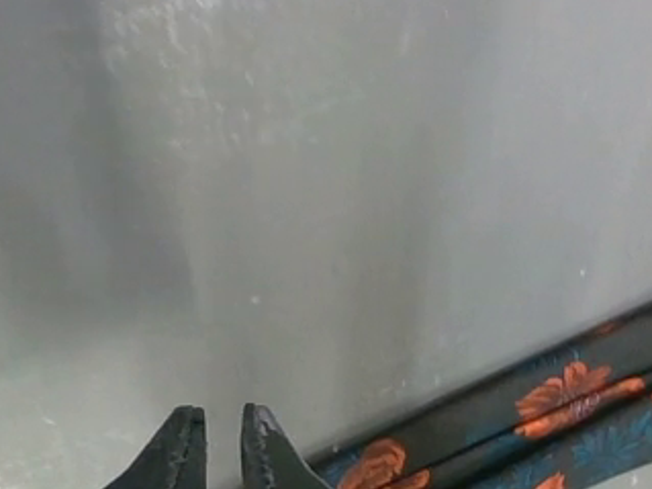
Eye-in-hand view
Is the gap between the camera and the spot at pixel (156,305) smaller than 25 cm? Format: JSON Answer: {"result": true}
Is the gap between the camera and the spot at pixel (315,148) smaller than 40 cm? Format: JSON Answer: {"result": true}
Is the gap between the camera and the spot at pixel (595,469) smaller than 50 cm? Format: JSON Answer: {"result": true}
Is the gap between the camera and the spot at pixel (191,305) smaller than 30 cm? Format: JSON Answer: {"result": true}
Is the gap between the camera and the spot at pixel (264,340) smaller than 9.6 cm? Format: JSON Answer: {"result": false}
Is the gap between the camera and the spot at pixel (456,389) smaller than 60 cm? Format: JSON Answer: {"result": true}
